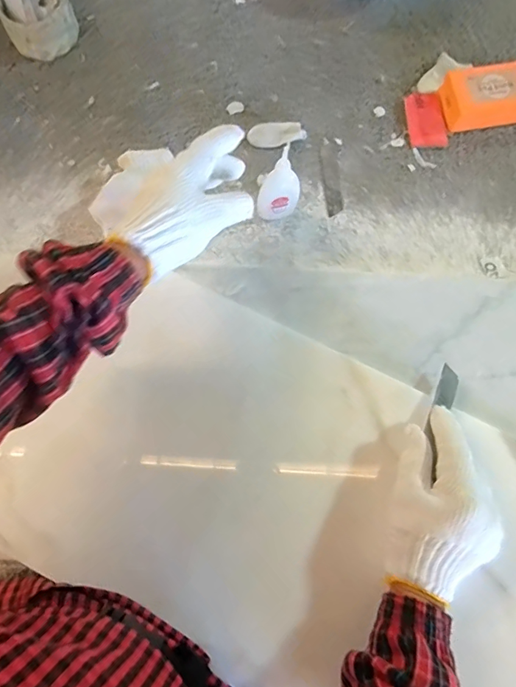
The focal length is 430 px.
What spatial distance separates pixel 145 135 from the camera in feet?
1.699

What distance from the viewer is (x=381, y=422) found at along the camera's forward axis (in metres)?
0.400

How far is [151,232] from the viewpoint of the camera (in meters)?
0.317

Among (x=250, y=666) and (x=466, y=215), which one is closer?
(x=250, y=666)

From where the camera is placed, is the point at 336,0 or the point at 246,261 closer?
the point at 246,261

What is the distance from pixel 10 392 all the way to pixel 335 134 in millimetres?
452

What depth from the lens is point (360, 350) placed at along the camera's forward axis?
43.6 centimetres

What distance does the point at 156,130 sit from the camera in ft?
1.706

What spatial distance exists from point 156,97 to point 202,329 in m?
0.304

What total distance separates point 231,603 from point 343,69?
61.0cm

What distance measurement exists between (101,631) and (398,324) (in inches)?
14.49

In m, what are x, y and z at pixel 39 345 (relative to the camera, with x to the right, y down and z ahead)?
(-0.140, 0.002, 0.275)

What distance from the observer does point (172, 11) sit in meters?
0.569

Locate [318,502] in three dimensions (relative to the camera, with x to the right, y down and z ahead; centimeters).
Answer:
(5.4, 14.4, 38.1)

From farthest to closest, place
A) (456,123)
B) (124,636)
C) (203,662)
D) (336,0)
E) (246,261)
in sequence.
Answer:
1. (336,0)
2. (456,123)
3. (246,261)
4. (203,662)
5. (124,636)

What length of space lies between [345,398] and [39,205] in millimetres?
398

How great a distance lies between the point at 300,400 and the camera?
41.1 cm

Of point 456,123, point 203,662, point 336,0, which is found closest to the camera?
point 203,662

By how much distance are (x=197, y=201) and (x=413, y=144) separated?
31.7 centimetres

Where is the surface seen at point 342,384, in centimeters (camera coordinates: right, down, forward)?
(8.1, 4.1, 41.3)

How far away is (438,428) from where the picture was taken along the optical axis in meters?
0.375

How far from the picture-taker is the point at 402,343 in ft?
1.441

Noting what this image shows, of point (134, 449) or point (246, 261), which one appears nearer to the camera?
point (134, 449)
